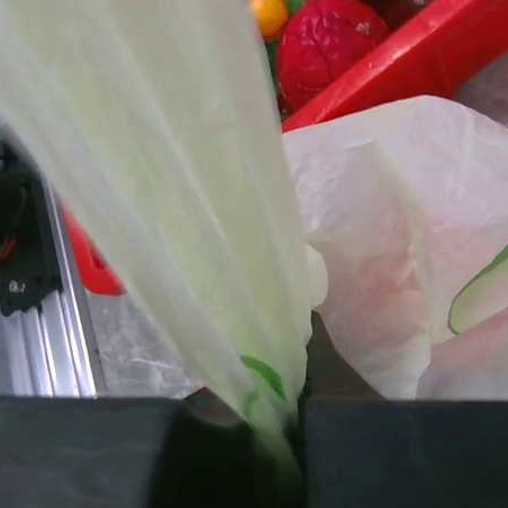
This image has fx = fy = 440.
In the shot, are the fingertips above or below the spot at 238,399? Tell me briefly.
The fingertips appear above the spot at 238,399 in the shot.
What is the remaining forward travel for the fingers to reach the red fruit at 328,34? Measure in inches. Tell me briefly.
Roughly 5.4 in.
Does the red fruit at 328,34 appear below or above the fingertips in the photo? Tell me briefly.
In the photo, the red fruit at 328,34 is above the fingertips.
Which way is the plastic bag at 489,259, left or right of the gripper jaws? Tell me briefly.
The plastic bag at 489,259? right.
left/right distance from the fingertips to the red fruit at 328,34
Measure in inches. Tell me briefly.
0.4 in to the right.
